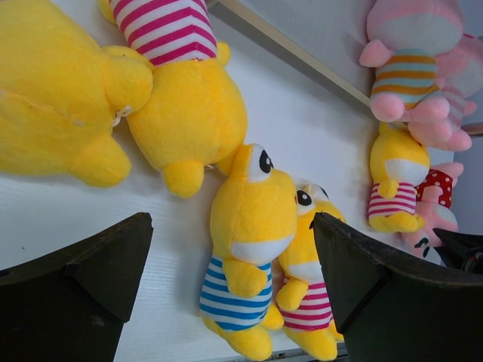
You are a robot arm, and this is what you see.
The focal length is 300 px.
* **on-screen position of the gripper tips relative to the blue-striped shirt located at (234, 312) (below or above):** above
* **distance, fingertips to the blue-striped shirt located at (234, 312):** 166mm
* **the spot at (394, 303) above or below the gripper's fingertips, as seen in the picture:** below
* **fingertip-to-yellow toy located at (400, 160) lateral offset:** 254mm to the right
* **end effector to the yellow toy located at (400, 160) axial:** 240mm
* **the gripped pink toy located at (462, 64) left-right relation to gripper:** right
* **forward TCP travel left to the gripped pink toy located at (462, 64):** 305mm
